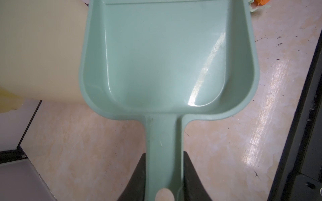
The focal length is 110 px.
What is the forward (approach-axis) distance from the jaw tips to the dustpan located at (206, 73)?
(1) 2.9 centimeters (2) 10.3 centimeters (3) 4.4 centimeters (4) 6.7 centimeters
3
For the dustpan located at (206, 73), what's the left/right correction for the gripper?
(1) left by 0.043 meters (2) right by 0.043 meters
2
